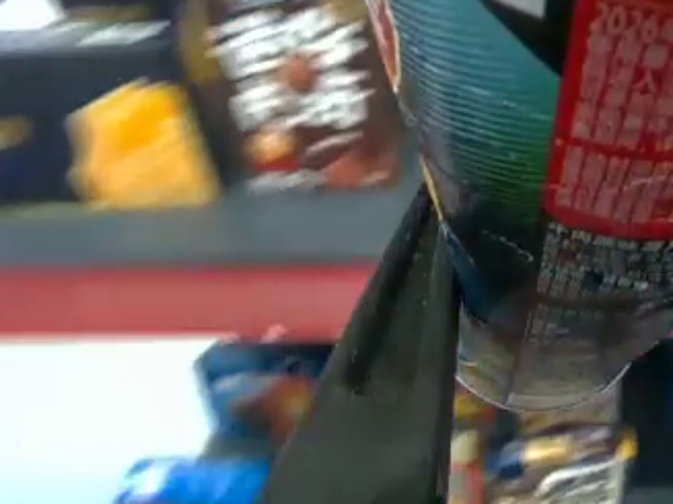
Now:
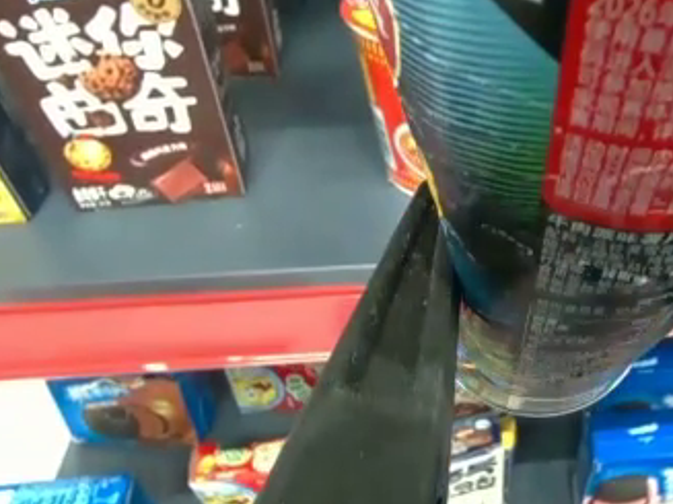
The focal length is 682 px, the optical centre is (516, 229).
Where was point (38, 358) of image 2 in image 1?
[223, 317]
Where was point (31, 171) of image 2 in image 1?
[225, 158]
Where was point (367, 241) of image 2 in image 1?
hidden
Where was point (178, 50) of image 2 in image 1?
[362, 46]
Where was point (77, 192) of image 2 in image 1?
[262, 176]
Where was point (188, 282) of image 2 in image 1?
[354, 255]
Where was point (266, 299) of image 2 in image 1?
hidden
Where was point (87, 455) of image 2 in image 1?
[226, 447]
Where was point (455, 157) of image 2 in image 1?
on the gripper
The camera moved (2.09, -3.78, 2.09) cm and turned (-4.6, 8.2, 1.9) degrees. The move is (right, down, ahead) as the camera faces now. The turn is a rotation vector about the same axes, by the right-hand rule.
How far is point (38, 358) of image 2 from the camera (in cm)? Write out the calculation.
Same point in image 1: (223, 317)
Lens distortion: small
Corrected for the turn = (223, 317) rotated by (4.6, -8.2, -1.9) degrees = (104, 278)
Parallax in y = 278 - 358 = -80 px
Pixels from centre = 278 - 229 = 49 px
Depth = (focal length · move down - pixels from centre · move ahead) / parallax = (682 · (-3.78) - 49 · 2.09) / (-80) = (-2577.96 - 102.41) / (-80) = -2680.37 / (-80) = 33.5 cm
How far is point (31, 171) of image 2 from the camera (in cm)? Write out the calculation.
Same point in image 1: (225, 158)
Lens distortion: small
Corrected for the turn = (225, 158) rotated by (4.6, -8.2, -1.9) degrees = (93, 107)
Parallax in y = 107 - 171 = -64 px
Pixels from centre = 107 - 229 = -122 px
Depth = (focal length · move down - pixels from centre · move ahead) / parallax = (682 · (-3.78) - (-122) · 2.09) / (-64) = (-2577.96 - (-254.98)) / (-64) = -2322.98 / (-64) = 36.3 cm
